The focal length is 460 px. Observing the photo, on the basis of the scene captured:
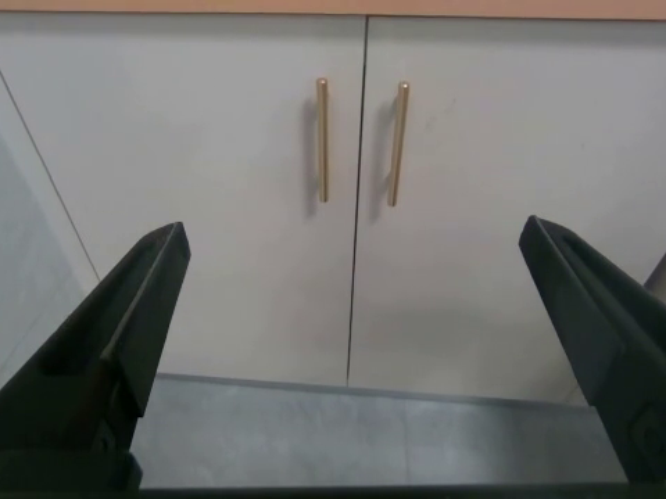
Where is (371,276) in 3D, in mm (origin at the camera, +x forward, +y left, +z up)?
(623, -51, -39)

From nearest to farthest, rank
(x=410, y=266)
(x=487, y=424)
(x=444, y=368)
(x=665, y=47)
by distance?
1. (x=665, y=47)
2. (x=410, y=266)
3. (x=444, y=368)
4. (x=487, y=424)

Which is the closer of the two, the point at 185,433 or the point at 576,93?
the point at 576,93

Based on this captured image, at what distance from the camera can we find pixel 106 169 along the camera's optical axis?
53.7cm

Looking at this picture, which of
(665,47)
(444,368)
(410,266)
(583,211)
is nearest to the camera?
(665,47)

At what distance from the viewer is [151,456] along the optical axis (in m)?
0.821

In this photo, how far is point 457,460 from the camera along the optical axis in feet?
2.701

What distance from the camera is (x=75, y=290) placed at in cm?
67.7

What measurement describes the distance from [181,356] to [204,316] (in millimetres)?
132

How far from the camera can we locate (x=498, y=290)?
2.044 ft

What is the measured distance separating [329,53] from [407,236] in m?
0.244

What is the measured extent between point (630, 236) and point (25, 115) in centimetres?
72.6

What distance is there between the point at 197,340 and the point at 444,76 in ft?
1.863

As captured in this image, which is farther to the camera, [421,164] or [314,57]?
[421,164]

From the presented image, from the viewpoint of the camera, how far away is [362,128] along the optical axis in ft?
1.562

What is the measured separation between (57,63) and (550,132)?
51.4 cm

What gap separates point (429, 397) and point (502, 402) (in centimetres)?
15.0

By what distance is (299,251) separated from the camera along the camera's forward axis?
1.972 feet

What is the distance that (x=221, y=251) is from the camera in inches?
24.07

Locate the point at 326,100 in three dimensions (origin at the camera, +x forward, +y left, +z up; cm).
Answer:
(42.6, 0.7, 14.1)

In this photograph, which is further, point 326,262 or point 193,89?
point 326,262

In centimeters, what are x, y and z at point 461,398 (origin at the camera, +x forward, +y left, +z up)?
(91.1, -26.0, -30.6)

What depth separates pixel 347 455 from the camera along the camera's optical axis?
0.830 m
